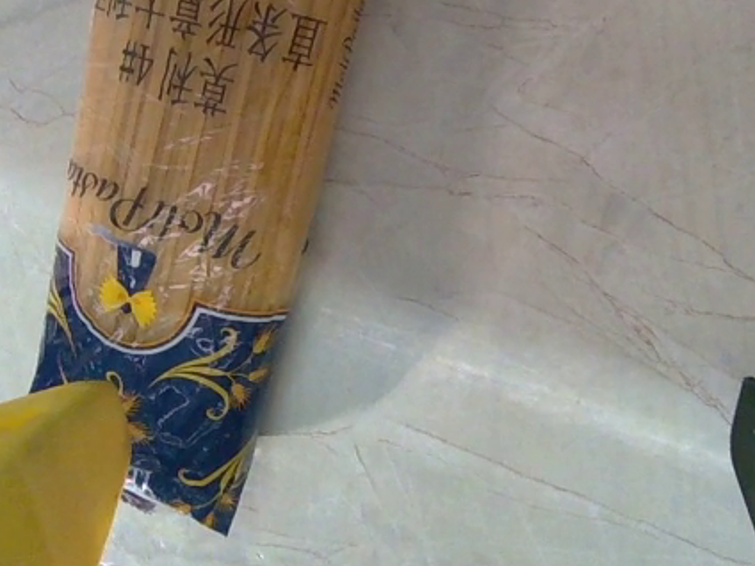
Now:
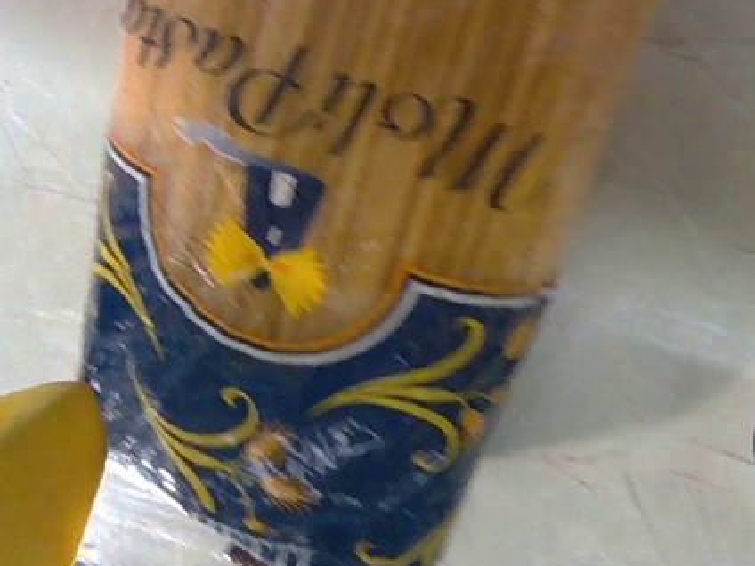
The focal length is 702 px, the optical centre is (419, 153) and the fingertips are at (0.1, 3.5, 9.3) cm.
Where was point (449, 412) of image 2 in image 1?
[222, 382]
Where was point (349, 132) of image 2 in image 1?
[165, 229]
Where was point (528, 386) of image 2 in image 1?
[295, 385]
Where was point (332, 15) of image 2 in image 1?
[157, 173]
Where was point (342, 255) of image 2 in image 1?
[164, 293]
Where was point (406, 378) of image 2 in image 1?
[198, 362]
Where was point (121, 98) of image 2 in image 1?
[64, 213]
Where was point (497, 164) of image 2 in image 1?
[234, 245]
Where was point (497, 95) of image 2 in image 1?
[232, 211]
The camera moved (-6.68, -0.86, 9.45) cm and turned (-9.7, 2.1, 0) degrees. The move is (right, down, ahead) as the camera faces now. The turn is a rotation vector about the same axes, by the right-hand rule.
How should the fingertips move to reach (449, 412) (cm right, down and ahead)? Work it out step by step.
Match in image 1: (222, 382)
Lens distortion: small
Corrected for the turn = (222, 382) rotated by (9.7, -2.1, 0) degrees = (202, 258)
Parallax in x = 202 - 449 = -247 px
Pixels from centre = 202 - 419 = -217 px
Depth = (focal length * move right - pixels from centre * move ahead) / parallax = (702 * (-6.68) - (-217) * 9.45) / (-247) = (-4689.36 - (-2050.65)) / (-247) = -2638.71 / (-247) = 10.7 cm
Right of the camera = (x - centre x) * depth / focal length = (449 - 419) * 10.7 / 702 = 0.5 cm
Down from the camera = (y - centre y) * depth / focal length = (412 - 153) * 10.7 / 702 = 3.9 cm
Offset = (right, down, depth) - fingertips = (0.5, 3.9, 10.7) - (0.1, 3.5, 9.3) = (0.4, 0.4, 1.4) cm
Would closing now pinch that exact spot? maybe
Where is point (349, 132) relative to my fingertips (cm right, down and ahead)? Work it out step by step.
Match in image 1: (165, 229)
Lens distortion: small
Corrected for the turn = (165, 229) rotated by (9.7, -2.1, 0) degrees = (137, 110)
Parallax in x = 137 - 349 = -212 px
Pixels from centre = 137 - 419 = -282 px
Depth = (focal length * move right - pixels from centre * move ahead) / parallax = (702 * (-6.68) - (-282) * 9.45) / (-212) = (-4689.36 - (-2664.9)) / (-212) = -2024.46 / (-212) = 9.5 cm
Right of the camera = (x - centre x) * depth / focal length = (349 - 419) * 9.5 / 702 = -0.9 cm
Down from the camera = (y - centre y) * depth / focal length = (132 - 153) * 9.5 / 702 = -0.3 cm
Offset = (right, down, depth) - fingertips = (-0.9, -0.3, 9.5) - (0.1, 3.5, 9.3) = (-1.0, -3.8, 0.2) cm
Would closing now pinch that exact spot? no
